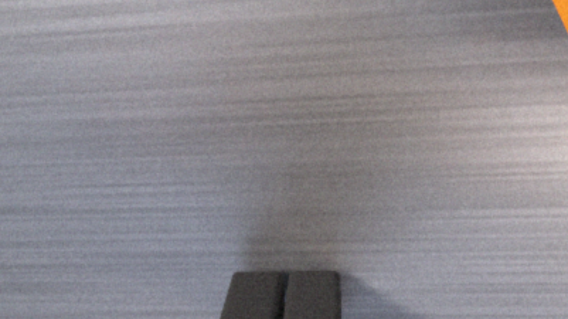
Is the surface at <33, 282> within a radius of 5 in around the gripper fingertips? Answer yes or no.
yes
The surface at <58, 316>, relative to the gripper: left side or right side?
left
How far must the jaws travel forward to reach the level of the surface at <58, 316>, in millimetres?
roughly 8 mm
